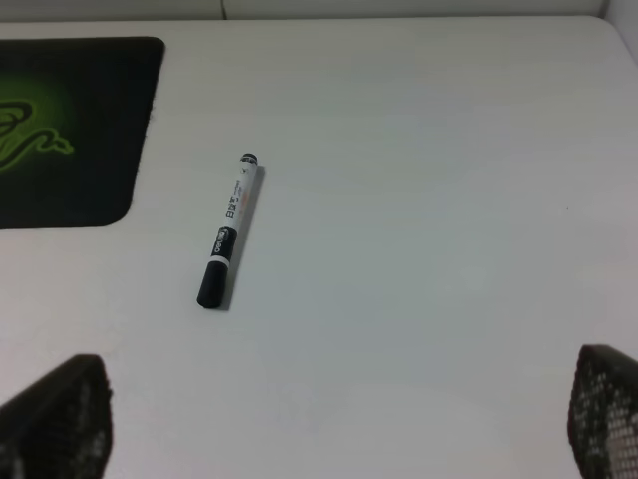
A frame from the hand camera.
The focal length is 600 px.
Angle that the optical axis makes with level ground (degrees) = 52
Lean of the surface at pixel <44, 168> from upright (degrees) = 88
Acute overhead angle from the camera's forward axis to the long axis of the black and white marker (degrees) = 10
